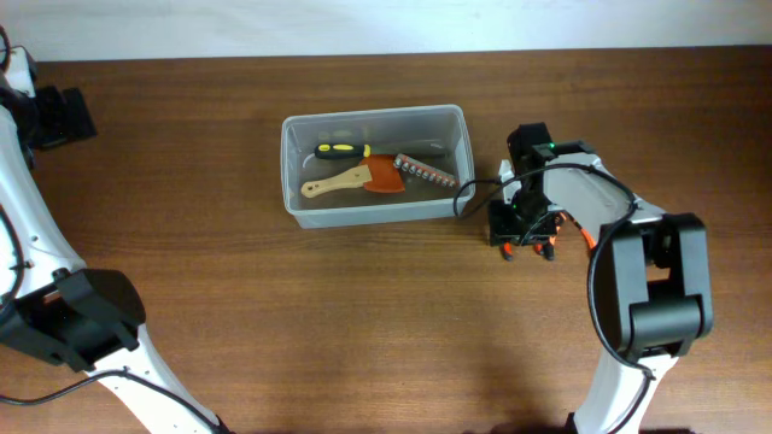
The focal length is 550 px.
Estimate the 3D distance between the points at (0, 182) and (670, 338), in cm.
62.2
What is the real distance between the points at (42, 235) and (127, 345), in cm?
13.9
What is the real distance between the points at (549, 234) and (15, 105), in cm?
71.8
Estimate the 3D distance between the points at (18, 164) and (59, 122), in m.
0.183
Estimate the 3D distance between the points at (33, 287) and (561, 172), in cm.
55.7
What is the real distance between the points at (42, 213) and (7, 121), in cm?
9.5
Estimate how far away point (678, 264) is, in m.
0.543
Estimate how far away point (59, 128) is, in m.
0.668
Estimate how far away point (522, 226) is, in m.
0.833
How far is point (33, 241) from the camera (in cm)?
48.0
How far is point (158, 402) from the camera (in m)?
0.604
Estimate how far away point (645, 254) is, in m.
0.545
